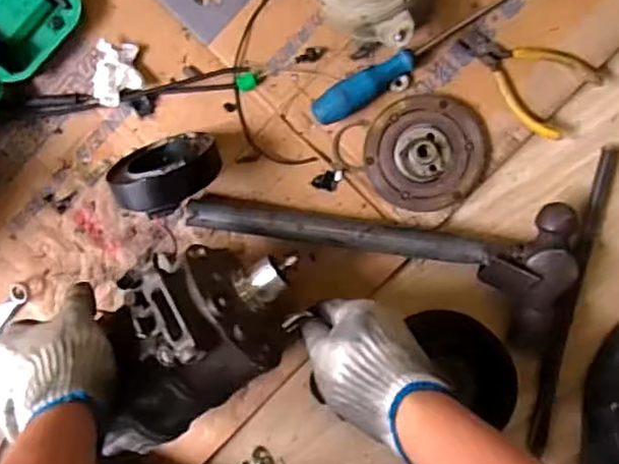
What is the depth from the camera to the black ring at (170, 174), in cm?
53.9
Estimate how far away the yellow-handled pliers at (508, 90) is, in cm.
53.5
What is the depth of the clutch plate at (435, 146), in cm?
54.5
